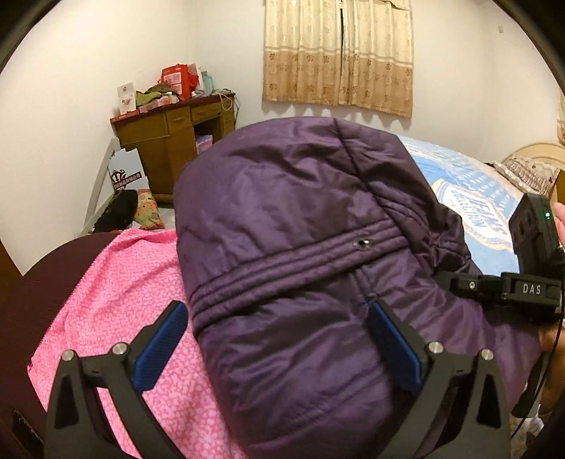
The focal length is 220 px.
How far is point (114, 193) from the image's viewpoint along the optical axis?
1224 mm

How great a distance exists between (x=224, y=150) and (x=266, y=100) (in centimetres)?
199.3

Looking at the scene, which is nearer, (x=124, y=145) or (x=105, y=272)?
(x=105, y=272)

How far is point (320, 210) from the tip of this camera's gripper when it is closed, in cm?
6.6

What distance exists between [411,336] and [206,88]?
2.264 metres

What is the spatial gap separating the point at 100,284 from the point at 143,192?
129.1cm

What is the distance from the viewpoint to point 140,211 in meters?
1.163

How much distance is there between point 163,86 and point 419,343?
6.222 ft

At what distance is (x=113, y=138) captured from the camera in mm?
1086

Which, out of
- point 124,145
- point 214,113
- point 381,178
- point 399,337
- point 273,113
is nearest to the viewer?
point 399,337

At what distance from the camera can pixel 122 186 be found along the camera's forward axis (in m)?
1.224

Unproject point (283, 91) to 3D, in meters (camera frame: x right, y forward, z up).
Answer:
(0.077, 1.601, 1.353)

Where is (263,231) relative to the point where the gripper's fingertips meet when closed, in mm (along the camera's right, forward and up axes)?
(-7, 9, 41)

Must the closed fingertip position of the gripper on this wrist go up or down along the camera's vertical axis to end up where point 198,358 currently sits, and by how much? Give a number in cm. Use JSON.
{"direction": "down", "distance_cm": 5.6}

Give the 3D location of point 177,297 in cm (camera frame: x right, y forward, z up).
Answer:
(-9.1, 18.2, -5.2)

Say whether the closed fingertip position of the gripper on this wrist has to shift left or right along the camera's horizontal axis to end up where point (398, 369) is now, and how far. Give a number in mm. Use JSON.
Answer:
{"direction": "right", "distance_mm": 49}

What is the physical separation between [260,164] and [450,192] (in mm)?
518

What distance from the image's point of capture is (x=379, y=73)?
4.171 ft

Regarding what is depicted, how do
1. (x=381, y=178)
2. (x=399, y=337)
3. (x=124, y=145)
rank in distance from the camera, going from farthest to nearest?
(x=124, y=145), (x=381, y=178), (x=399, y=337)

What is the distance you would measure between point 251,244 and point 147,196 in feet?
4.566

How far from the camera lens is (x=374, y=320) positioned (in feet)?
0.308

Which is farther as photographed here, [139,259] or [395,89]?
[395,89]

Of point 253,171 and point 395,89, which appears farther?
point 395,89

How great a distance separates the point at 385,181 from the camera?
155 mm

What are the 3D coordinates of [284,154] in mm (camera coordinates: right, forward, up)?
(8, 163, 70)

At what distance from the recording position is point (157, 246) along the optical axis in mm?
241

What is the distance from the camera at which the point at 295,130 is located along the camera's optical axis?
17.4 centimetres
